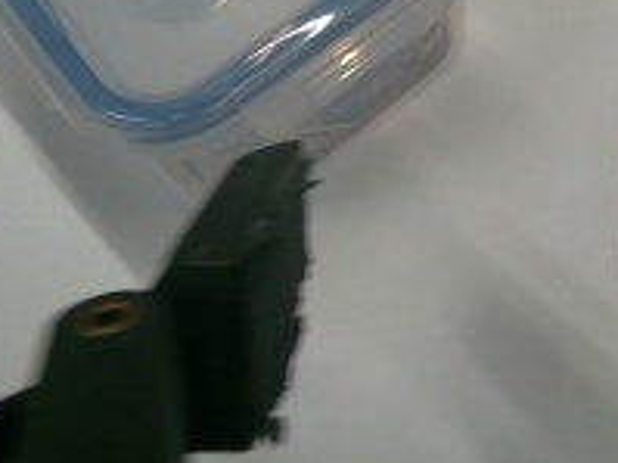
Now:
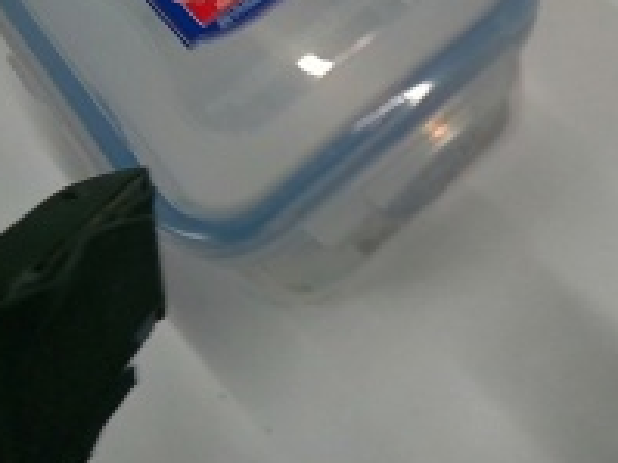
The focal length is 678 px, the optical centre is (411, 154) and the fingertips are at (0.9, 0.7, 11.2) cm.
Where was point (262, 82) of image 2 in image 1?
out of view
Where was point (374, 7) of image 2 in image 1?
out of view
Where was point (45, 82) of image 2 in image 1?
out of view
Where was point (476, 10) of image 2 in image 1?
out of view
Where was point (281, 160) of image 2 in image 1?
[222, 49]
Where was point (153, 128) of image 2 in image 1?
[90, 17]
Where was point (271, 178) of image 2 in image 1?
[211, 66]
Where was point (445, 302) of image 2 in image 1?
[380, 218]
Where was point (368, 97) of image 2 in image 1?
out of view
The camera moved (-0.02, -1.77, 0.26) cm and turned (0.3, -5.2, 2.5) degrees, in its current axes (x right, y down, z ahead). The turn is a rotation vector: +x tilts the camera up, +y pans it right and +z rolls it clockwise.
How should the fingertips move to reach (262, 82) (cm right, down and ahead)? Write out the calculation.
Same point in image 1: out of view, so can't triangulate
Depth: about 12.8 cm
Right of the camera = (x - centre x) * depth / focal length = (262 - 411) * 12.8 / 678 = -2.8 cm
Down from the camera = (y - centre y) * depth / focal length = (82 - 154) * 12.8 / 678 = -1.4 cm
From the fingertips = (right, down, depth) - fingertips = (-2.8, -1.4, 12.8) - (0.9, 0.7, 11.2) = (-3.7, -2.1, 1.6) cm
Is that point where the fingertips would close? no
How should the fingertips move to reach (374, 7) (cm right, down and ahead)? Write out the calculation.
Same point in image 1: out of view, so can't triangulate
Depth: about 13.2 cm
Right of the camera = (x - centre x) * depth / focal length = (374 - 411) * 13.2 / 678 = -0.7 cm
Down from the camera = (y - centre y) * depth / focal length = (7 - 154) * 13.2 / 678 = -2.9 cm
From the fingertips = (right, down, depth) - fingertips = (-0.7, -2.9, 13.2) - (0.9, 0.7, 11.2) = (-1.6, -3.6, 2.0) cm
Is that point where the fingertips would close? no
